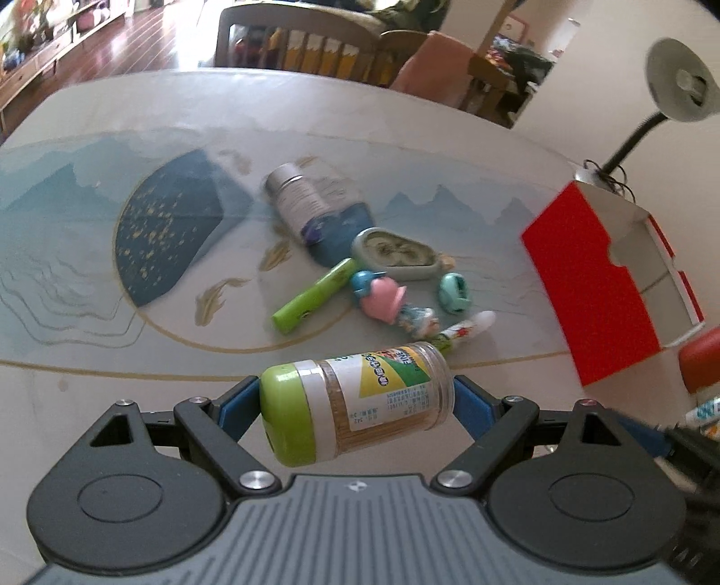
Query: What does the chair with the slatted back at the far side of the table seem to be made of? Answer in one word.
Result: Wood
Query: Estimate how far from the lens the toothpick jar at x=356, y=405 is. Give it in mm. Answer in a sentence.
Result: The toothpick jar at x=356, y=405 lies at roughly 118 mm from the camera.
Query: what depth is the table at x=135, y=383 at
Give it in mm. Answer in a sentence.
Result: The table at x=135, y=383 is at a depth of 187 mm.
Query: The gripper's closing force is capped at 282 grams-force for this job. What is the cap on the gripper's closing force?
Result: 282 grams-force
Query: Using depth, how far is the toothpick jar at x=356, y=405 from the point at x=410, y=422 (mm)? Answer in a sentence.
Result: The real-world distance between the toothpick jar at x=356, y=405 and the point at x=410, y=422 is approximately 25 mm.
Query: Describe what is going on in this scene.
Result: A gripper is holding a labelled jar with a green lid above a table decorated with a mountain picture. Behind the jar lie several small items, including a clear bottle, a green tube and a small toy. An open box and a lamp are on the right, and chairs stand at the far side of the table.
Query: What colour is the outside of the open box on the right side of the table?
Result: Red
